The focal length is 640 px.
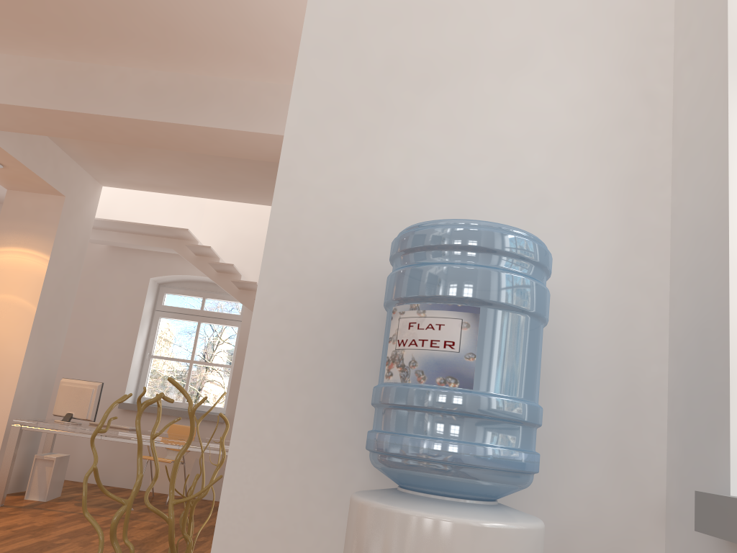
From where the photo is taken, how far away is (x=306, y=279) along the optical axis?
1.76m

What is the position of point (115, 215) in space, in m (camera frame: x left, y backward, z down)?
(3.42, -8.62, -0.82)

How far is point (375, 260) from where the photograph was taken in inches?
69.8

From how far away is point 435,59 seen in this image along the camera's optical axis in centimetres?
192

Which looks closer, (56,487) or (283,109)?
(283,109)

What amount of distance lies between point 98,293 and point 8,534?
425 centimetres

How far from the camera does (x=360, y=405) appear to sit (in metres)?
1.68

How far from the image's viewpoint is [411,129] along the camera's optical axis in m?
1.87

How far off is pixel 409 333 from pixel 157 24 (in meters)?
3.58

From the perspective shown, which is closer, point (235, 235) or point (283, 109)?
point (283, 109)

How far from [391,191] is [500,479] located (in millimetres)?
885

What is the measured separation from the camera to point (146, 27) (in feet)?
13.7

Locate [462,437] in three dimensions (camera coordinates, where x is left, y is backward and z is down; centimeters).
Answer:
(-18, -124, 31)

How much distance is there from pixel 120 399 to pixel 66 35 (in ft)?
11.6

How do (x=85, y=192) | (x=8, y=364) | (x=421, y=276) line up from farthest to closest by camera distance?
(x=85, y=192)
(x=8, y=364)
(x=421, y=276)

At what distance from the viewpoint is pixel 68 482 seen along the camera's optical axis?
7.58 meters

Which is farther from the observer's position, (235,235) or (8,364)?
(235,235)

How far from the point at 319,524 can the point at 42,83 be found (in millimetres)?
4326

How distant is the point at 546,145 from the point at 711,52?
0.47m

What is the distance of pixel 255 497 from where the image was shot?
163cm

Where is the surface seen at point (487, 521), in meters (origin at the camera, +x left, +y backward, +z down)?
(-0.22, -1.19, 0.46)

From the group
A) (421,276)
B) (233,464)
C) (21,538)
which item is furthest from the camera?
(21,538)

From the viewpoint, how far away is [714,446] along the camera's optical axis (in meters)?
1.41
